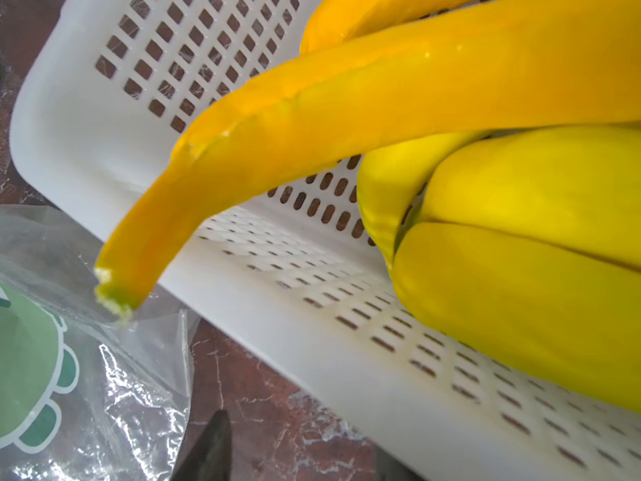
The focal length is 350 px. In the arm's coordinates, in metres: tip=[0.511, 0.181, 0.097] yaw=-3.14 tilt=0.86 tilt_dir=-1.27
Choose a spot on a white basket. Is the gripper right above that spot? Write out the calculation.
White basket: at (135, 18)
Where the gripper would land: (359, 398)
Error right in the image ~ -0.083 m
Error up in the image ~ 0.156 m
Image right, in the arm's axes = (cos(yaw), sin(yaw)) = (cos(-3.14), sin(-3.14)) = (-1.000, -0.002)
Image up, in the arm's axes = (-sin(yaw), cos(yaw)) = (0.002, -1.000)
Move = error right * image right + error up * image up = -0.083 * (-1.000, -0.002) + 0.156 * (0.002, -1.000) = (0.083, -0.156) m
New position = tip + move = (0.511, 0.181) + (0.083, -0.156) = (0.594, 0.025) m
Length of the move = sqrt(0.083**2 + (-0.156)**2) = 0.177 m
Lined up (within 0.02 m)? 0.177 >= 0.02, so no
